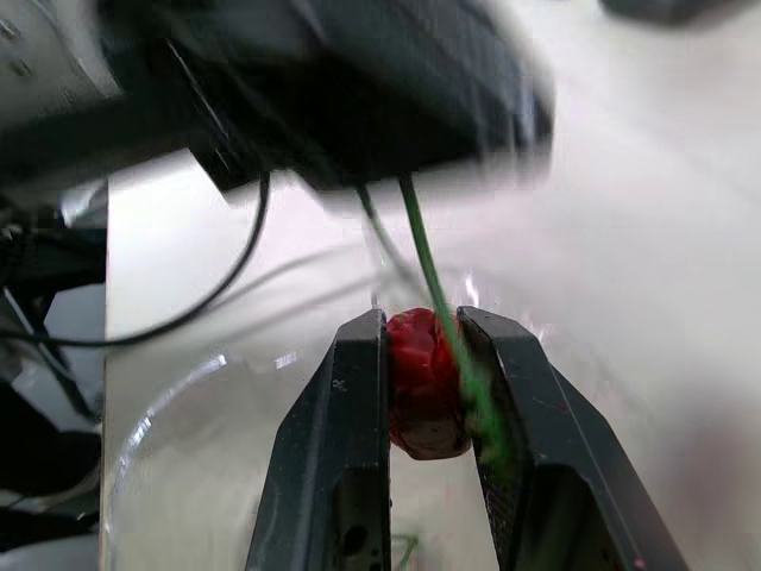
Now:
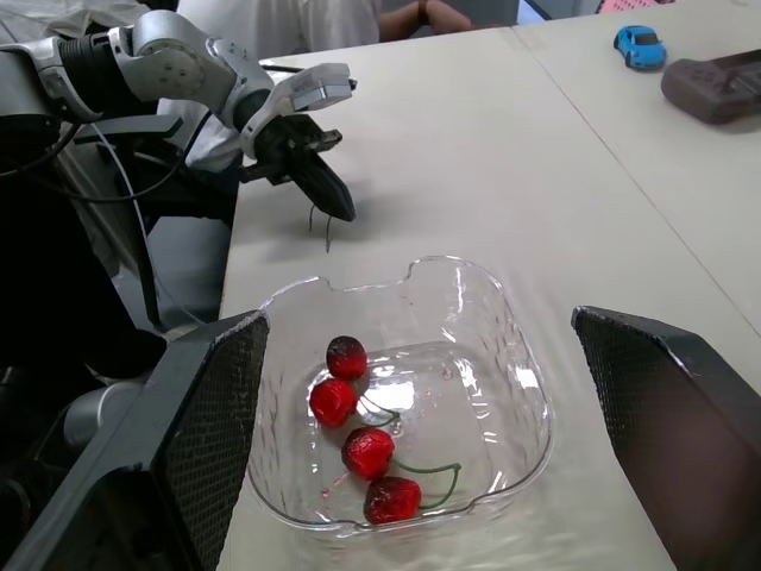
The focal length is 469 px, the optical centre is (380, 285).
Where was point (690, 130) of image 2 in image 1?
[648, 40]
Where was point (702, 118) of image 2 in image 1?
[662, 21]
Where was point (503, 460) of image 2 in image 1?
out of view
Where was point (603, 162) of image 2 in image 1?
[564, 98]
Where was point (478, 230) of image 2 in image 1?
[440, 219]
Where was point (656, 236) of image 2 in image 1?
[668, 171]
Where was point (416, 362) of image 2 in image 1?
hidden
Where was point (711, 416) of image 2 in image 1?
on the gripper
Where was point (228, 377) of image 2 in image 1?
on the gripper
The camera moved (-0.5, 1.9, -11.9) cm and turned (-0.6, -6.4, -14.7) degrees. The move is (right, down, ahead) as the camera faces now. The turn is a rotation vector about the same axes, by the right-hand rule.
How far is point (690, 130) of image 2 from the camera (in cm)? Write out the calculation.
Same point in image 1: (648, 40)
Lens distortion: small
Without the rotation = (648, 40) rotated by (0.6, 6.4, 14.7) degrees = (785, 103)
Disparity in x = 785 - 690 = 95 px
Pixels from centre = 785 - 380 = 405 px
Depth = (focal length * move right - pixels from centre * move ahead) / disparity = (469 * (-0.5) - 405 * (-11.9)) / 95 = (-234.5 - (-4819.5)) / 95 = 4585 / 95 = 48.3 cm
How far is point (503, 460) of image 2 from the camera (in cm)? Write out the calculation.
Same point in image 1: out of view, so can't triangulate
Estimated depth ≈ 27.9 cm
